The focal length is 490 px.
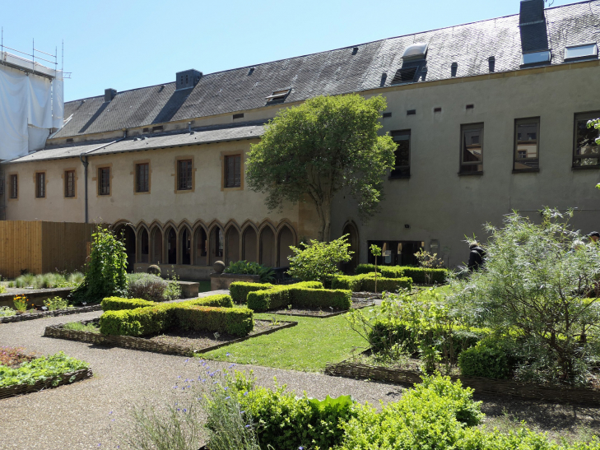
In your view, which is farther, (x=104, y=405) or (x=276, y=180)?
(x=276, y=180)

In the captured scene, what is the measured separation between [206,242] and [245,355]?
1594 centimetres

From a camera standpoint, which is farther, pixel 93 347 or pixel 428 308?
pixel 93 347

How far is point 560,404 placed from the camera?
17.1 ft

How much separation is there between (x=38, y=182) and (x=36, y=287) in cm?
1483

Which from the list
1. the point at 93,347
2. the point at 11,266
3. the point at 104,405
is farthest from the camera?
the point at 11,266

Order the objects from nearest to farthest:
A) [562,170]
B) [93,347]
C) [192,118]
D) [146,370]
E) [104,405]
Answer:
[104,405]
[146,370]
[93,347]
[562,170]
[192,118]

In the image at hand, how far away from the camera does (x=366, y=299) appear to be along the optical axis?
13181 millimetres

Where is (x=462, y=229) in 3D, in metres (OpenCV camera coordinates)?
(6.10, 0.19, 18.54)

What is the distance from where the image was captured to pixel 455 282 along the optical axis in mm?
6291

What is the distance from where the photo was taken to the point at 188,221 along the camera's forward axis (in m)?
22.7

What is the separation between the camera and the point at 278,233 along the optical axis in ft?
66.8

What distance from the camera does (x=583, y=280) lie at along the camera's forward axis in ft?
17.8

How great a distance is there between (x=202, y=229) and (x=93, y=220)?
6.48 meters

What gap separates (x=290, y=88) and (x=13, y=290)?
48.2 ft

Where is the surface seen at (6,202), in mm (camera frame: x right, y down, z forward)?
(-17093, -1294, 28642)

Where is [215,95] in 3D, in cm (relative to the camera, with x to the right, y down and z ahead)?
(-448, -683, 2604)

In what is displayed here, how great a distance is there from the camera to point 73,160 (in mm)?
26256

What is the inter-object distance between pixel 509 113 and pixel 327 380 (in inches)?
592

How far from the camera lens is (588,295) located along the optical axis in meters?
6.44

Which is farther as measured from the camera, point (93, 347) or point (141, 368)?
point (93, 347)

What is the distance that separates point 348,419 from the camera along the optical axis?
364cm

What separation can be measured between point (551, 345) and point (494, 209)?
13.3 meters
